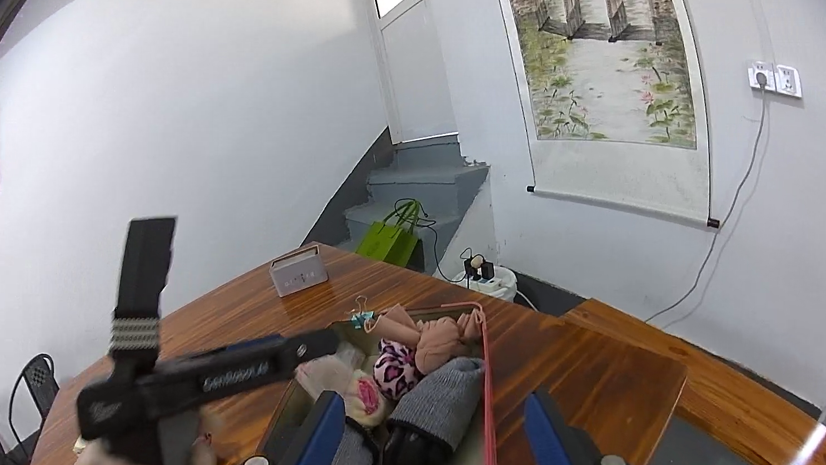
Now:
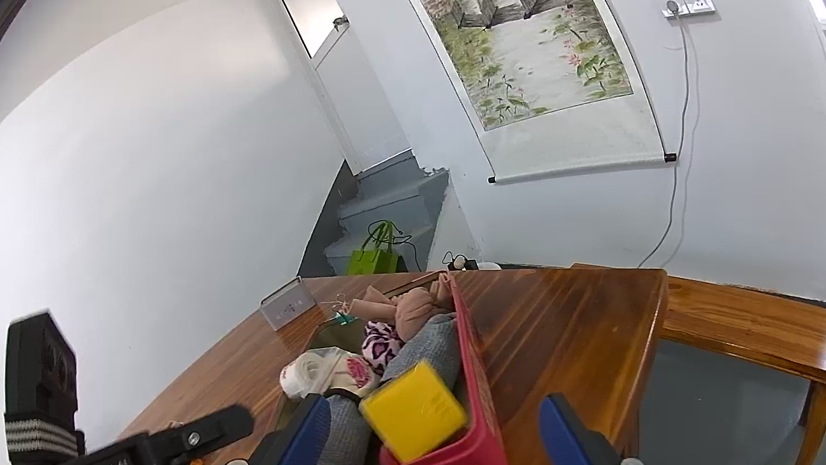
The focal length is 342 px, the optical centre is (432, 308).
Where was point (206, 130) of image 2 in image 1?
[256, 65]
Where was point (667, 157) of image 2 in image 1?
[710, 221]
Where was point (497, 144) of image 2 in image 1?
[547, 157]
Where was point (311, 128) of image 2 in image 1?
[362, 88]
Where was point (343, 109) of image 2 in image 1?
[399, 76]
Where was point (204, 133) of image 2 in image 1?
[254, 67]
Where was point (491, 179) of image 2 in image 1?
[530, 188]
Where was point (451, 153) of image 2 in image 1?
[497, 151]
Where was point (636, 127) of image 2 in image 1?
[689, 183]
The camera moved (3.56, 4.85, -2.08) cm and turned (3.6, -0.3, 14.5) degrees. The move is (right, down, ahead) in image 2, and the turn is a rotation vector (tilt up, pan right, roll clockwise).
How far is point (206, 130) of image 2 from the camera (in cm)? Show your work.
In image 1: (256, 65)
Lens distortion: too large to triangulate
Depth ≈ 153.6 cm
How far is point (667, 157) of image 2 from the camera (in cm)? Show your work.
In image 1: (710, 221)
Lens distortion: too large to triangulate
Depth ≈ 79.0 cm
